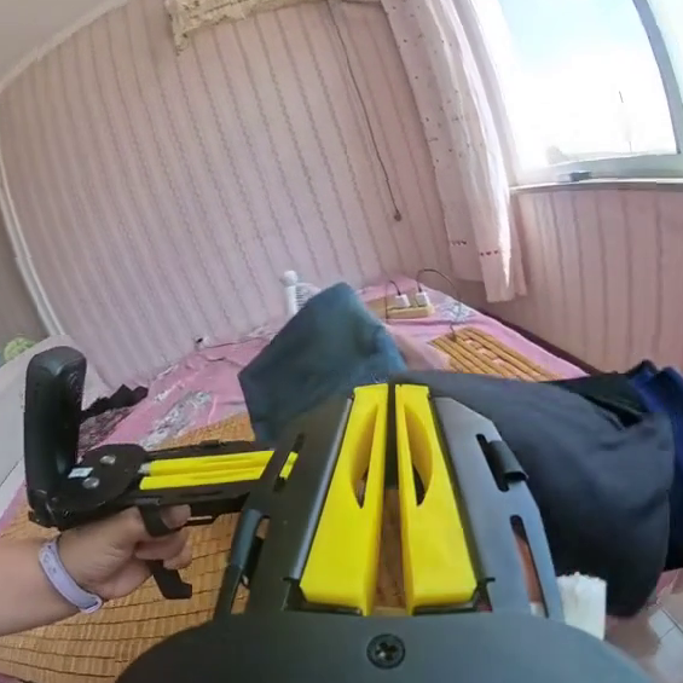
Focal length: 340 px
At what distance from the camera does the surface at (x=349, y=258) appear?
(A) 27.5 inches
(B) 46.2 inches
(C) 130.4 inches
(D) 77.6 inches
(D)

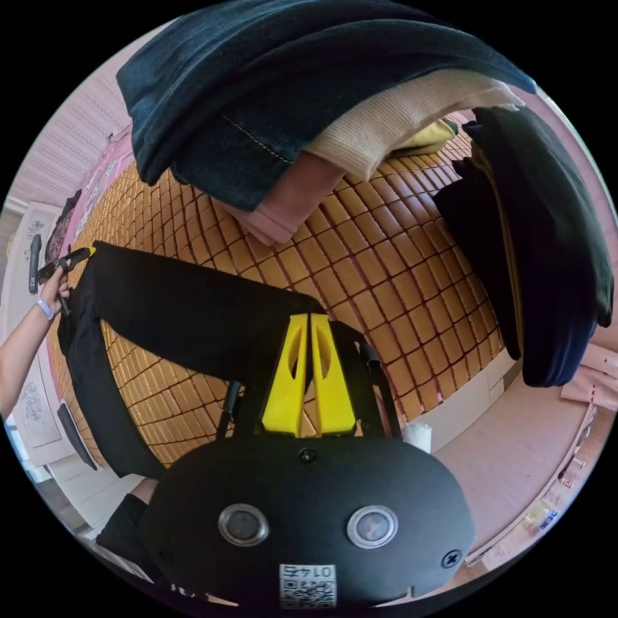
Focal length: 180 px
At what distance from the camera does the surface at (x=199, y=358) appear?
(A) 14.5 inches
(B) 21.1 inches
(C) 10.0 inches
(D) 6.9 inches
(D)

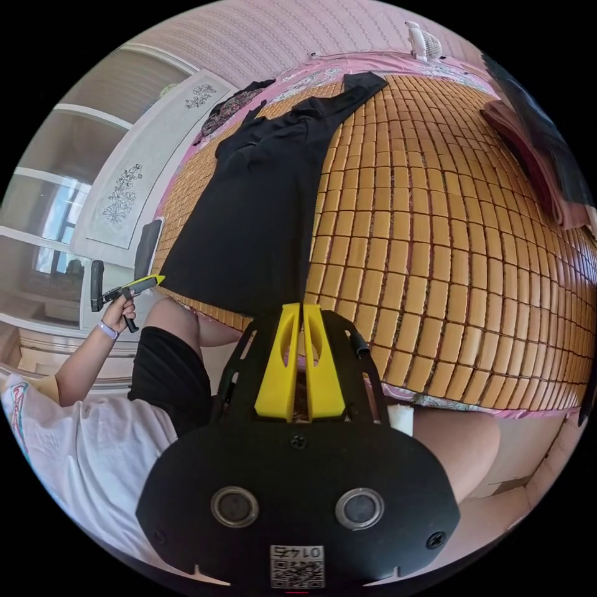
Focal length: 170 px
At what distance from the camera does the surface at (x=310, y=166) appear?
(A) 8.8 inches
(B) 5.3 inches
(A)

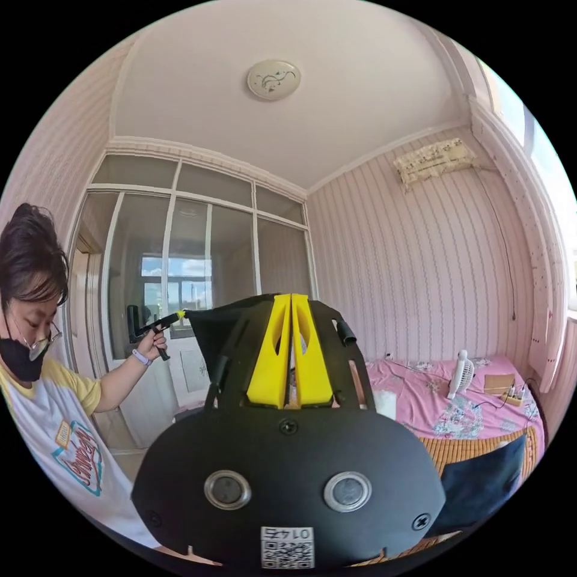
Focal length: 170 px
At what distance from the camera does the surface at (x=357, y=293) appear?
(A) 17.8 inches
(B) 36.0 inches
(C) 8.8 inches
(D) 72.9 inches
(D)

